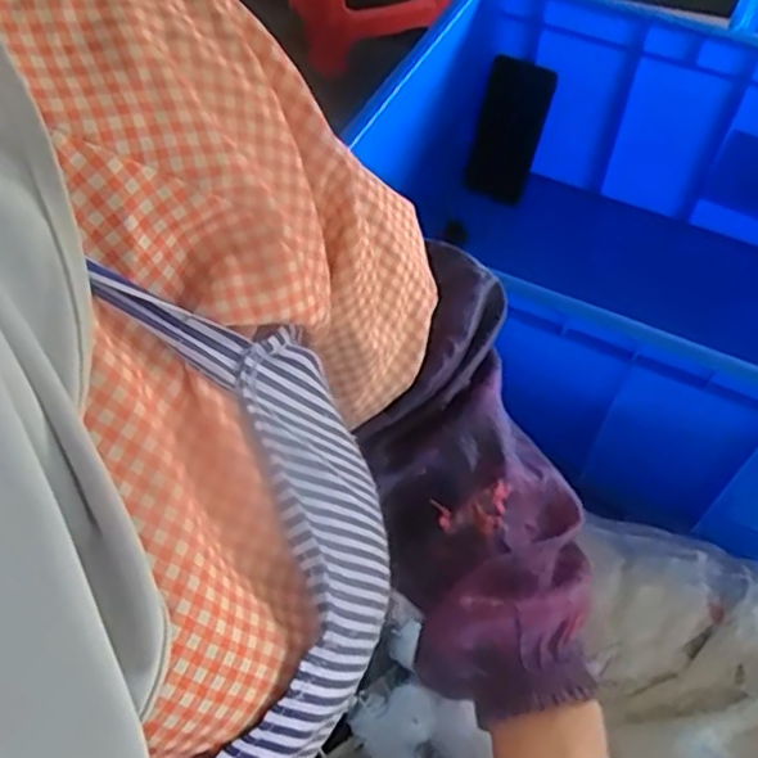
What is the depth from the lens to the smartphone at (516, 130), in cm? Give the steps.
Edges: (528, 61), (486, 196)
True size across the line of sight ~ 17.7 cm
Apparent size = sqrt((528 - 486)**2 + (196 - 61)**2) = 141 px
Focal length ~ 770 px
Depth = focal length * true size / apparent size = 770 * 17.7 / 141 = 96.7 cm
